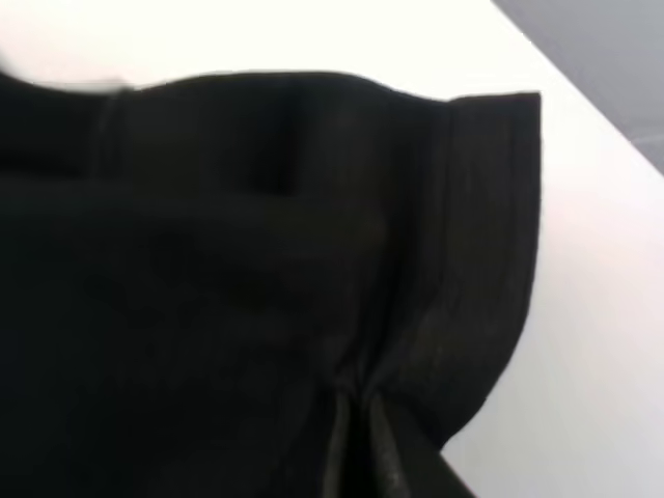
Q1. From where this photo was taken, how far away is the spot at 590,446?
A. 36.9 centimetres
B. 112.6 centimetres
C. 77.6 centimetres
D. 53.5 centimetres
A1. A

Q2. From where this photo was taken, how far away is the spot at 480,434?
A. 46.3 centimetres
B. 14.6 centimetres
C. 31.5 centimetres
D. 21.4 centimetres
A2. C

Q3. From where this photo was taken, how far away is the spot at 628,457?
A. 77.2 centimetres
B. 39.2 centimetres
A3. B

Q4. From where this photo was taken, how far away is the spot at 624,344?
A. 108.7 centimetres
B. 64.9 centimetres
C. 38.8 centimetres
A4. C

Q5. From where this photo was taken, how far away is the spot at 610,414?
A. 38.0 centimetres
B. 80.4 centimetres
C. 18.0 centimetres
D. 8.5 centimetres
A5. A

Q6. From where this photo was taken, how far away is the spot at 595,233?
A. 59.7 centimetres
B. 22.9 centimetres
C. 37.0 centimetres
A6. C

